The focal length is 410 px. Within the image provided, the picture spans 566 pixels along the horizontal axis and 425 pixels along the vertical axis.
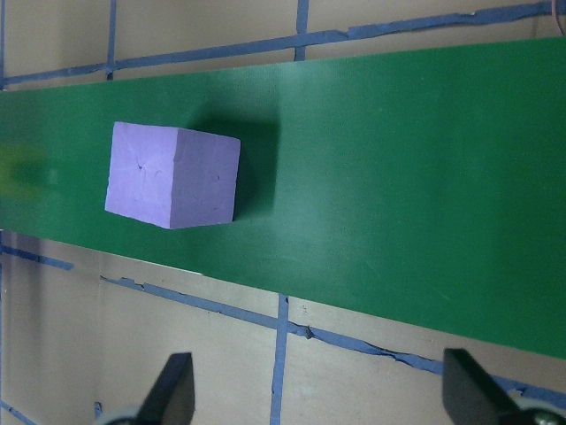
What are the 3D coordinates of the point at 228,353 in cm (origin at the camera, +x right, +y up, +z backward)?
(-5.6, -13.6, -39.2)

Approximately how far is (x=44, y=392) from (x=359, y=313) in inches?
19.25

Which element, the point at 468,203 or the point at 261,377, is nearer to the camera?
the point at 468,203

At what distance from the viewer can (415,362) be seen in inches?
11.87

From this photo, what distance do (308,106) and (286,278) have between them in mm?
111

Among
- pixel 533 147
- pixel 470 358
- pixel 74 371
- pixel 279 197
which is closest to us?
pixel 470 358

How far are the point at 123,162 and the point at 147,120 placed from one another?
7.7cm

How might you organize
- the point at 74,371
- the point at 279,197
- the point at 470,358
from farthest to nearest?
the point at 74,371 → the point at 279,197 → the point at 470,358

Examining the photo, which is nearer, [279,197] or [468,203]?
[468,203]

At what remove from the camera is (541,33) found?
0.834ft

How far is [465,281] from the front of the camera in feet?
0.70

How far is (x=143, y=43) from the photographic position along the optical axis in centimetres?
43.5

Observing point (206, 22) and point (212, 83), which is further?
point (206, 22)

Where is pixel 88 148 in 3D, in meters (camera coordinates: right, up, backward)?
(-0.178, 0.057, -0.368)

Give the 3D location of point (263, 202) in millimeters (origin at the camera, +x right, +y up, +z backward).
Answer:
(-15, 6, -275)

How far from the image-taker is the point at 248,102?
27.8cm

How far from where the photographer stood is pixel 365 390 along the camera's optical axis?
12.70 inches

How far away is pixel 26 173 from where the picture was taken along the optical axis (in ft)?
1.39

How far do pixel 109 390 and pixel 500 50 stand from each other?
1.701ft

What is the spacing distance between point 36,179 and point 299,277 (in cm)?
31.1

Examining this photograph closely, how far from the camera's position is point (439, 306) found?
8.68 inches

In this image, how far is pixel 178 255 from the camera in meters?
0.32

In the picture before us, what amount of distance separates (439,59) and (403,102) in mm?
27
